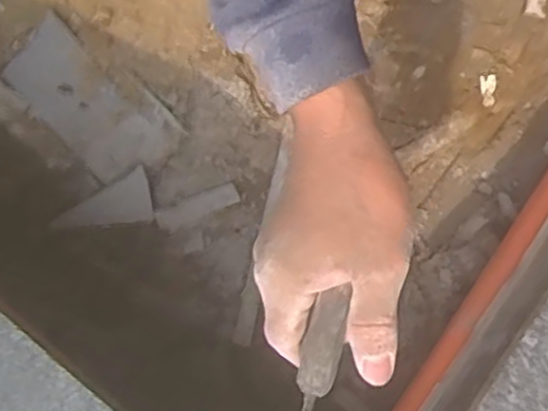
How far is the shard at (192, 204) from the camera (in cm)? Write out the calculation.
Endpoints: (158, 225), (238, 192)
True span ≈ 7.2 cm
Span in pixels = √((238 - 158)² + (225 - 192)²) = 87 px
Focal length ≈ 640 px
Depth = focal length · true span / span in pixels = 640 · 7.2 / 87 = 53.0 cm
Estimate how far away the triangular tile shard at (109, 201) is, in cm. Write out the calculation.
Endpoints: (51, 223), (154, 212)
True span ≈ 8.6 cm
Span in pixels = √((154 - 51)² + (223 - 212)²) = 104 px
Depth = focal length · true span / span in pixels = 640 · 8.6 / 104 = 52.9 cm
